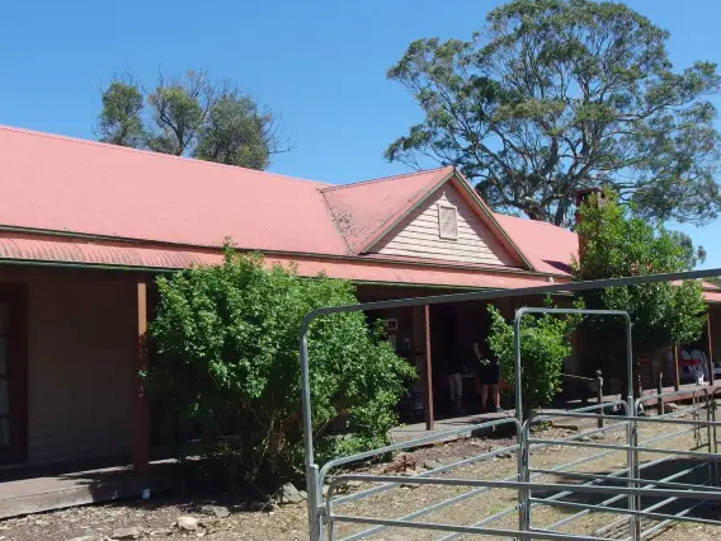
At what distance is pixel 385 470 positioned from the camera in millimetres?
11251

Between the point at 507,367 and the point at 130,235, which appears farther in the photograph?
the point at 507,367

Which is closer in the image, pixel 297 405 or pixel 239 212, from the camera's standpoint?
pixel 297 405

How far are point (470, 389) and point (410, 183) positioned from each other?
5015 mm

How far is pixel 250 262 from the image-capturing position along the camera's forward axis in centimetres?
1029

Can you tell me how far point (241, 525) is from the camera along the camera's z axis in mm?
8918

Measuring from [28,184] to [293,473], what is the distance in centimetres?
538

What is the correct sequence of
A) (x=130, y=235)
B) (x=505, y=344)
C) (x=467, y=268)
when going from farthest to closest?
(x=467, y=268) → (x=505, y=344) → (x=130, y=235)

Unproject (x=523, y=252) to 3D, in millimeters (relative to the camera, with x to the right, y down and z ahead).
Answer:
(3796, -428, 20960)

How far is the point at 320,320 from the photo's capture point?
33.3 feet

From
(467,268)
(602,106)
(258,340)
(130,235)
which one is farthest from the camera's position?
(602,106)

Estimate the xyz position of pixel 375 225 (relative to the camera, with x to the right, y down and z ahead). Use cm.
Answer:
(26, -81, 1594)

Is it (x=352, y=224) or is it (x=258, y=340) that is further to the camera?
(x=352, y=224)

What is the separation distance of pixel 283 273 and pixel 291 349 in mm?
1151

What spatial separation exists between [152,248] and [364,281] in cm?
355

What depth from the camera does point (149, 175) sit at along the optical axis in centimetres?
1435

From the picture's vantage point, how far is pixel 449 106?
142 ft

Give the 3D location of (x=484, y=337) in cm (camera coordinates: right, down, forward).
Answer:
(271, 147, 1966)

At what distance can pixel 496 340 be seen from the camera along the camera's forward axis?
14375 mm

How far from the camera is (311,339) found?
9.84 metres

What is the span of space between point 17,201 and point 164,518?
469 cm

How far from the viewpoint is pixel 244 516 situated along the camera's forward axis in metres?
9.23

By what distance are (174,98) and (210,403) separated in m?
30.9
